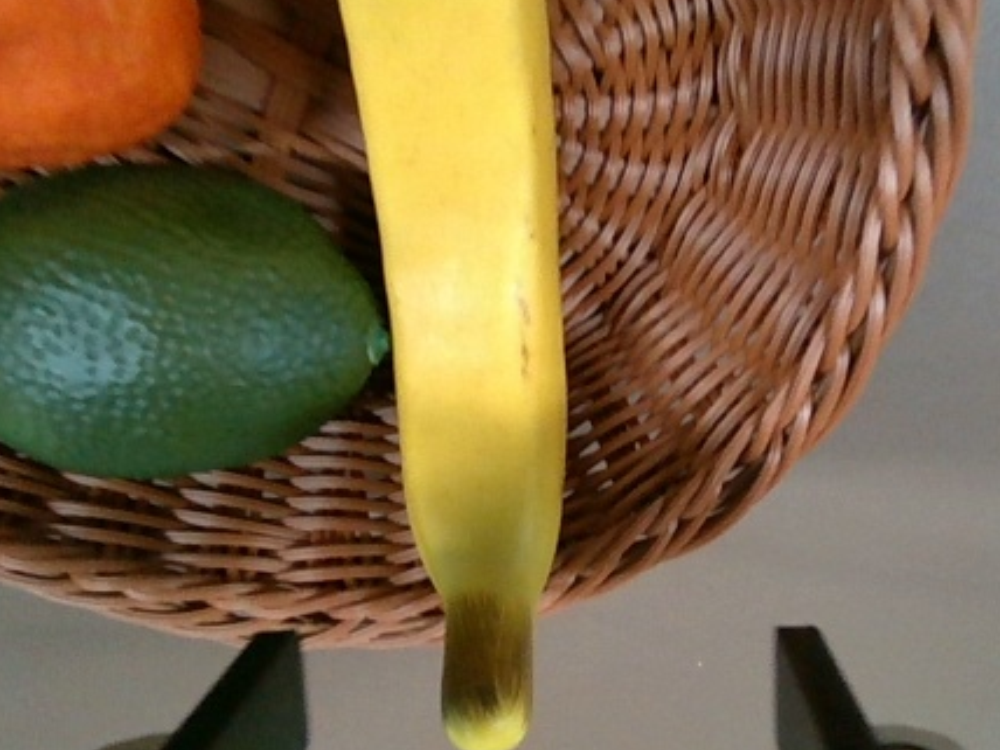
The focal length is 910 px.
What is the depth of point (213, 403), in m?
0.174
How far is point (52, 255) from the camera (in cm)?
16.4
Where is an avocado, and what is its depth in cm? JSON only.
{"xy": [150, 321], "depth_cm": 16.6}
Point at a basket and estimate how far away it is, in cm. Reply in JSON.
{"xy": [781, 110], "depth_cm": 18.5}
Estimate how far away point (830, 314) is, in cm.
17.1
